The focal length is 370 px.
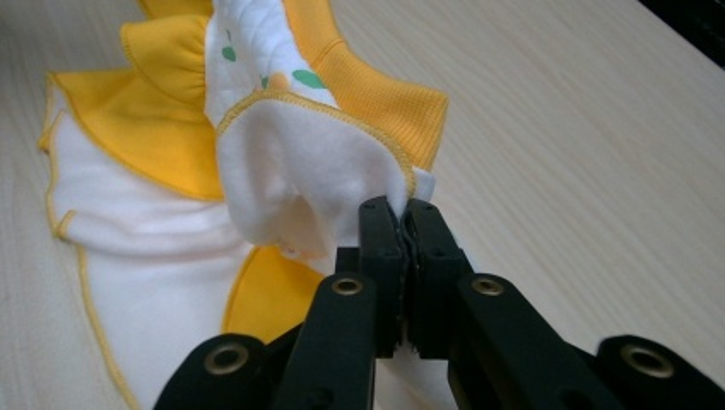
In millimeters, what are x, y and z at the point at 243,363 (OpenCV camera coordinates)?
(-18, 24, 56)

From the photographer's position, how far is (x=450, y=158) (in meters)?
0.242

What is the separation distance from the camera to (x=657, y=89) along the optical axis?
316 mm

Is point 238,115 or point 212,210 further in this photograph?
point 212,210

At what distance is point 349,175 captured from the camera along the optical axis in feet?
0.322

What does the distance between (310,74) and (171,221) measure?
0.127 m

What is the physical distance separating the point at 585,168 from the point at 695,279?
9.4 centimetres

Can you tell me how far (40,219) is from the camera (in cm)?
18.2

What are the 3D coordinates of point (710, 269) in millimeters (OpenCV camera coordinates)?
(226, 42, 239)

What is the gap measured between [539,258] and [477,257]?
0.039 metres

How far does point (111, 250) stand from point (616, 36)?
1.411 ft

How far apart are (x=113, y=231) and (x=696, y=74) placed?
473 mm

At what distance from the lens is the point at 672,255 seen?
0.783 ft

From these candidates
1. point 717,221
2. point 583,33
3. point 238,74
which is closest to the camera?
point 238,74

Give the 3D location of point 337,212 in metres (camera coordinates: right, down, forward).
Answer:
(-0.007, 0.002, 0.104)

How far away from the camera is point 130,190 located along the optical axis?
0.196 meters

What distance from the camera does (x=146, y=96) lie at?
0.712ft

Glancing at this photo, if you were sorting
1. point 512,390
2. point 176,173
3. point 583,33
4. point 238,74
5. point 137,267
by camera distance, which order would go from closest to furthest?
1. point 512,390
2. point 238,74
3. point 137,267
4. point 176,173
5. point 583,33

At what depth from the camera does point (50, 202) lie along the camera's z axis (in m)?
0.186

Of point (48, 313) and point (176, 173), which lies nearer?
point (48, 313)

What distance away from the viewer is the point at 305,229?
0.423 feet

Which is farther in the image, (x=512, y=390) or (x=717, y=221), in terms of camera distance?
(x=717, y=221)

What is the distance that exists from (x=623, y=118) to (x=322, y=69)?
27.9cm
